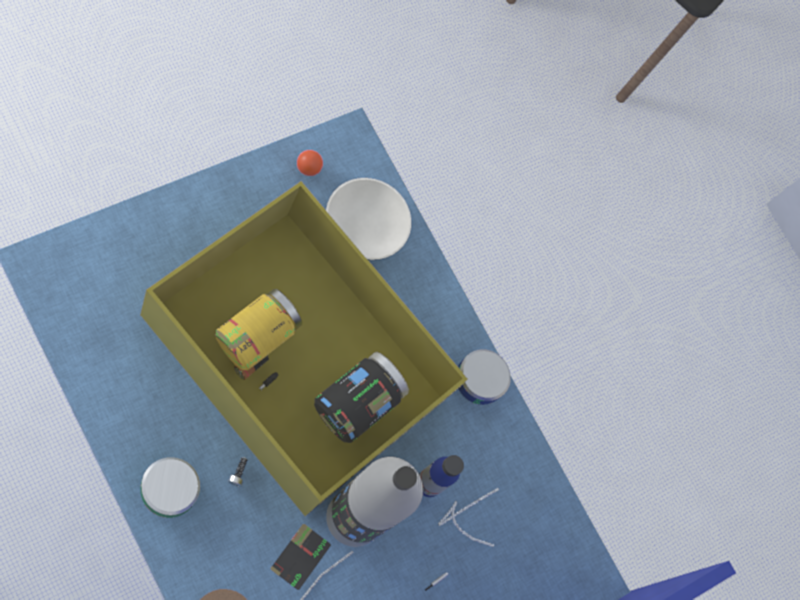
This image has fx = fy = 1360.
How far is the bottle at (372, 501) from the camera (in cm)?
185.9
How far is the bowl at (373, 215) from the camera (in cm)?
222.4
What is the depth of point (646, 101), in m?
3.512
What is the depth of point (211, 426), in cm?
206.7
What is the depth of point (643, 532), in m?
3.125
